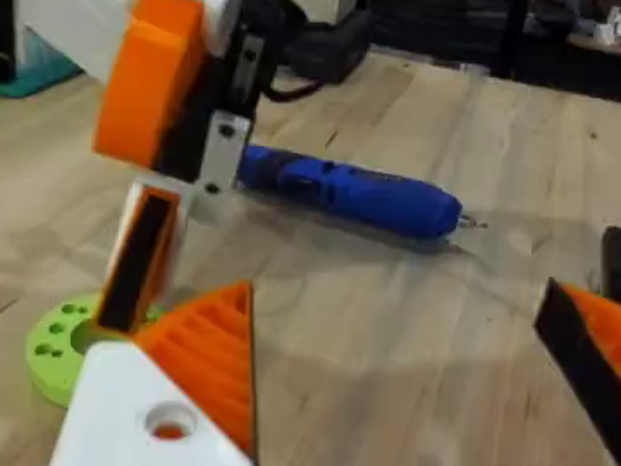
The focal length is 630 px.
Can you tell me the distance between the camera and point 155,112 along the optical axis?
20.6cm

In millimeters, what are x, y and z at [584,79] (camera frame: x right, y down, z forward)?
(641, -359, 1574)

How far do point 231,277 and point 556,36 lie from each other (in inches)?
56.42

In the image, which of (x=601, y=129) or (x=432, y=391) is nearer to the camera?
(x=432, y=391)

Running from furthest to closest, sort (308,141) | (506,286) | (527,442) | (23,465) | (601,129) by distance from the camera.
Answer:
1. (601,129)
2. (308,141)
3. (506,286)
4. (527,442)
5. (23,465)

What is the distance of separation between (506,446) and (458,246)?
209mm

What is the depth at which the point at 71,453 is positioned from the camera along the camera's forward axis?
9.4 centimetres

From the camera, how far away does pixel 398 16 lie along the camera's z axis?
1686 mm

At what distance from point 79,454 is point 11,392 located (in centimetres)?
29.6

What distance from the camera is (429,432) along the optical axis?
0.37 metres

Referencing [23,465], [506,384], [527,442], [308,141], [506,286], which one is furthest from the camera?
[308,141]

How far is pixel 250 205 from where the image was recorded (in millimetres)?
562

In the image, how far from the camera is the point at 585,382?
15.2cm

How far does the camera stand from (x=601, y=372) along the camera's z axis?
0.14 metres

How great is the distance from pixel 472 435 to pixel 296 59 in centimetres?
60.6

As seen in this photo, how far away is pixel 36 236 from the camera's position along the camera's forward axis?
0.48 m

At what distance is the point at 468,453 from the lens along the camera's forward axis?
0.36 metres

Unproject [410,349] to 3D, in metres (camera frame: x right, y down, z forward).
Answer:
(0.067, 0.079, 0.426)

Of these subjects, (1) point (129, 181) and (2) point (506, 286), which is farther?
(1) point (129, 181)

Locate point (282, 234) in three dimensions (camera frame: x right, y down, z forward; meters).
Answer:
(-0.024, 0.002, 0.527)

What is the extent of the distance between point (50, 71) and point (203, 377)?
71.7 cm

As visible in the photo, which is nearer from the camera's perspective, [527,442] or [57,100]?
[527,442]

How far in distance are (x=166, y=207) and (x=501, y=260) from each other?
31.9 cm
